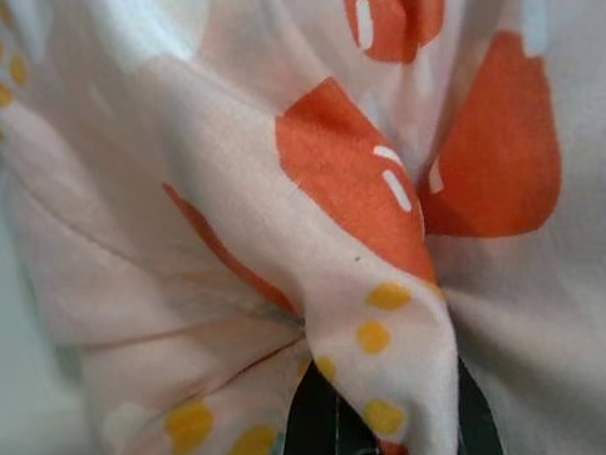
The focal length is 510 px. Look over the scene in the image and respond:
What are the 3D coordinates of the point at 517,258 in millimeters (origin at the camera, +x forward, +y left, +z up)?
(74, -32, -5)

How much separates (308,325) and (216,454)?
0.151ft

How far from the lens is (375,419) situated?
6.7cm

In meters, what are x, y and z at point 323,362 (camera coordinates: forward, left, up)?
(0.071, -0.003, -0.019)

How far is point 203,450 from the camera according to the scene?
4.23 inches

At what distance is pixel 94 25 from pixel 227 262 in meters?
0.045

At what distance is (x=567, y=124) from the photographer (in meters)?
0.066

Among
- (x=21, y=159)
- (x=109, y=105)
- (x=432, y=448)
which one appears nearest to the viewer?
(x=432, y=448)

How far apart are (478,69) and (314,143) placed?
2.8 cm

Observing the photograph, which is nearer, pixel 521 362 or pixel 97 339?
pixel 521 362

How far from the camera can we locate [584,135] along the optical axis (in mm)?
64

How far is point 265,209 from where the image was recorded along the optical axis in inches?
2.94

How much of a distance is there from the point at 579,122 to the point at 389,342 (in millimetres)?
38

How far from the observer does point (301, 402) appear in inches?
2.84

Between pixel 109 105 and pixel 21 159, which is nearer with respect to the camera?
pixel 109 105

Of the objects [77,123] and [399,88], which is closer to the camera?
[399,88]

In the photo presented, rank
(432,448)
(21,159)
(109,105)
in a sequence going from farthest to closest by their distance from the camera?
(21,159) → (109,105) → (432,448)

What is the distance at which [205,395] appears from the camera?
0.117 m

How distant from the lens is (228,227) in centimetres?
7.9

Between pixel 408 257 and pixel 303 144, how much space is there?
23mm

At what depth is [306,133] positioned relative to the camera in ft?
0.250

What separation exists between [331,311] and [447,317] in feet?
0.054

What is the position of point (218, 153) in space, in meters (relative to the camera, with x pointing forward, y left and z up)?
(0.075, 0.012, 0.011)
